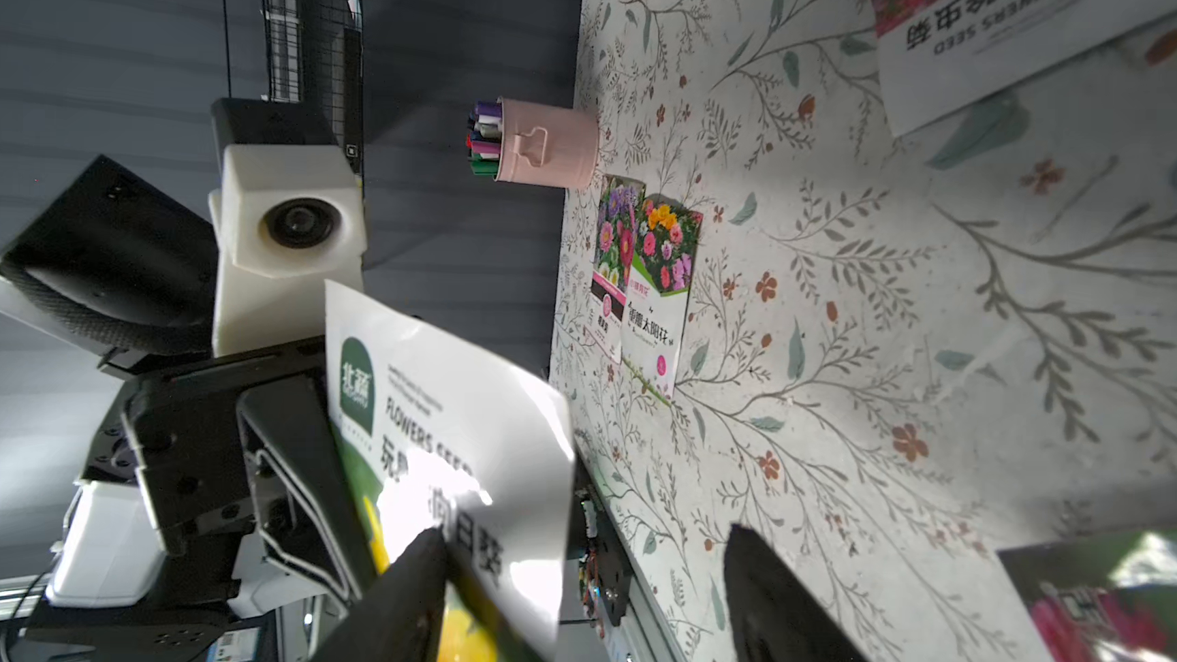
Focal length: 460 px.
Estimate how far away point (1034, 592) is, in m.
0.145
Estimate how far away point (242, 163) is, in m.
0.123
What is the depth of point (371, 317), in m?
0.108
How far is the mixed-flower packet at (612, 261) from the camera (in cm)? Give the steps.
Actual size: about 17.6 cm
Edge pixels: (601, 347), (624, 177)
Size in the image = sqrt((624 - 601)^2 + (347 - 177)^2) = 172 px
Depth = focal length * actual size / size in the image = 460 * 17.6 / 172 = 47.1 cm
